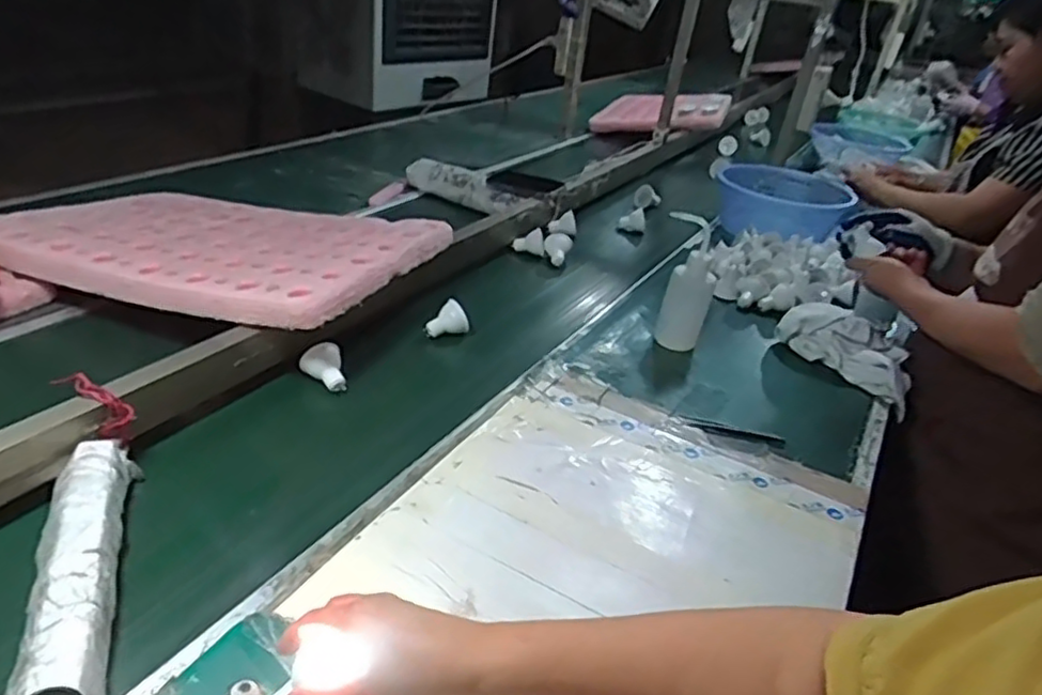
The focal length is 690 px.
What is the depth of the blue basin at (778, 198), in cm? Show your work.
Opposite edges: (719, 197), (857, 204)
True size: about 29.1 cm
Apparent size = sqrt((857 - 719)^2 + (204 - 197)^2) = 138 px
Depth = focal length * true size / apparent size = 690 * 29.1 / 138 = 145.5 cm
